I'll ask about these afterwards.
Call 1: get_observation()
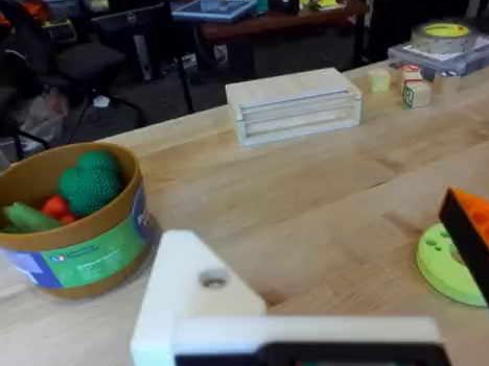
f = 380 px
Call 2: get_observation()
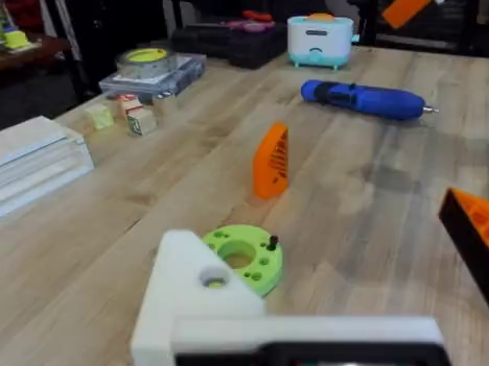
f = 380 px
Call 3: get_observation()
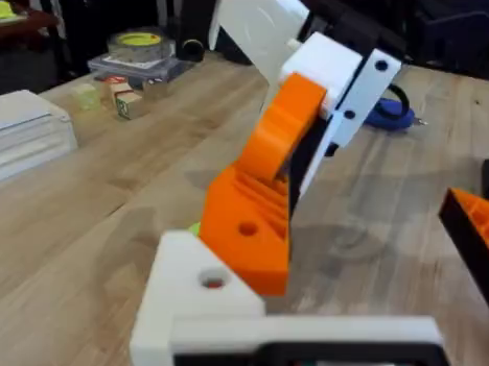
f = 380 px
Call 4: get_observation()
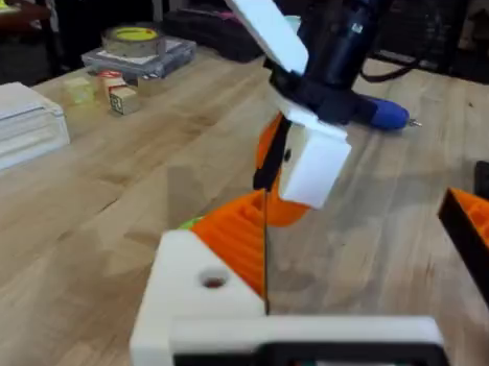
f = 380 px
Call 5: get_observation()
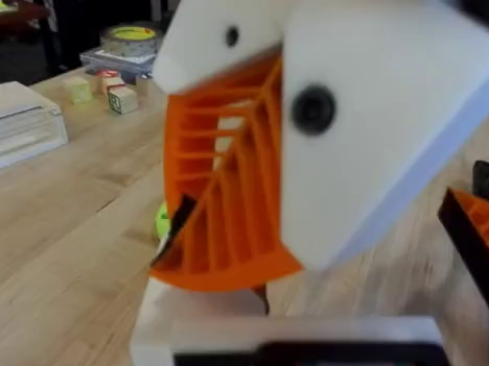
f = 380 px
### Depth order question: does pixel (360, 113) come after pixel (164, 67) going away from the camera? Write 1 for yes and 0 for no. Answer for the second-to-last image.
0

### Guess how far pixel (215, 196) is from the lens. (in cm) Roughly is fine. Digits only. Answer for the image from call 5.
12

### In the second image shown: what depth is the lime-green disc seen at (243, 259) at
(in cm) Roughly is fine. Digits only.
38

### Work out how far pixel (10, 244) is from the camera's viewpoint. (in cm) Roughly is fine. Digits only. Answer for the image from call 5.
37

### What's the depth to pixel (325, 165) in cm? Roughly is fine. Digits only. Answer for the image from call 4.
28

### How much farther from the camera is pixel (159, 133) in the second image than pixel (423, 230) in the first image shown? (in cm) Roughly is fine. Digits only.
23

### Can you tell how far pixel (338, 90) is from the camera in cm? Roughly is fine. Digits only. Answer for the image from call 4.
28

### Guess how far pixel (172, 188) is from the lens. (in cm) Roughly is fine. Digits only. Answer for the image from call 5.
15

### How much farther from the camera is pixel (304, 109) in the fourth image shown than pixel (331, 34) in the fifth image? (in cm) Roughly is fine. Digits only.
18

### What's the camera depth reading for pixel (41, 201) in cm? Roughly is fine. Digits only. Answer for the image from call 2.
49

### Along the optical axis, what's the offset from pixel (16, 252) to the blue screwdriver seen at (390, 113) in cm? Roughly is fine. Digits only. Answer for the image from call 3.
21

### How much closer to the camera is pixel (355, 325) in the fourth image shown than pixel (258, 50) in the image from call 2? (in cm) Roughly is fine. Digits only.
70

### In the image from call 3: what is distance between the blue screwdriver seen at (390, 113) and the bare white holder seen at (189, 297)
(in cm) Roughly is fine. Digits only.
54

